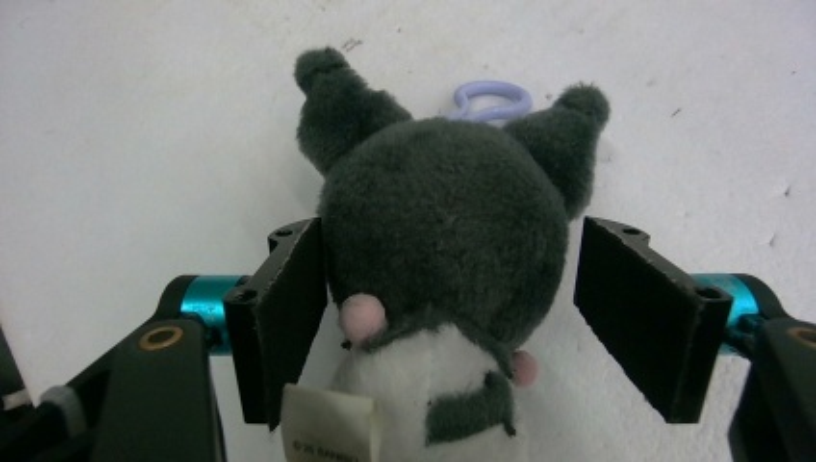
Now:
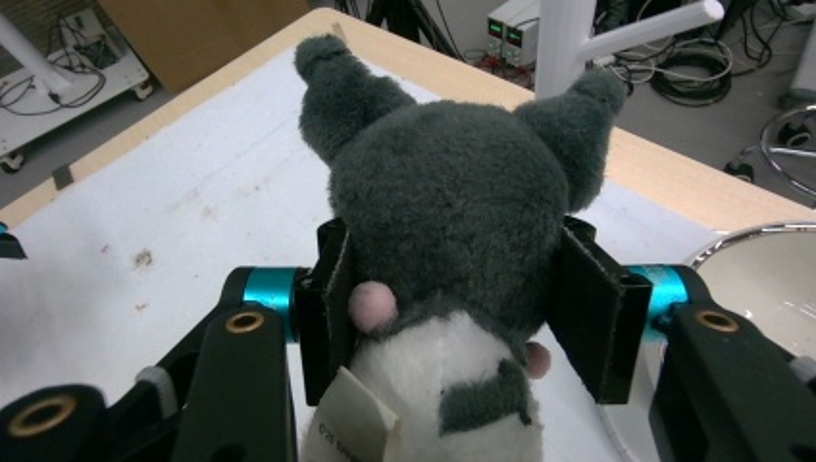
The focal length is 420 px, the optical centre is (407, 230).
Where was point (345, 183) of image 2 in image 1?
on the gripper
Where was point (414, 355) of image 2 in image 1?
moved
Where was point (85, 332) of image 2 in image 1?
out of view
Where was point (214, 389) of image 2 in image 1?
on the gripper
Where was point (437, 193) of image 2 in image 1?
moved
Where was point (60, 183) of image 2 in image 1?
out of view
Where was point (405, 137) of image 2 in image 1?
moved
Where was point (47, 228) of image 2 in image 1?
out of view
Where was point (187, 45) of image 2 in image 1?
out of view
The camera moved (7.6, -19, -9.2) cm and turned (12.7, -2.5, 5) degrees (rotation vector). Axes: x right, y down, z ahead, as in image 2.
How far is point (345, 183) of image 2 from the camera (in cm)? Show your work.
Same point in image 1: it moves with the camera, so can't triangulate
Estimated depth ≈ 9.4 cm
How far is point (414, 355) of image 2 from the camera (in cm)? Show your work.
Same point in image 1: it moved, so can't triangulate
Estimated depth ≈ 7.6 cm
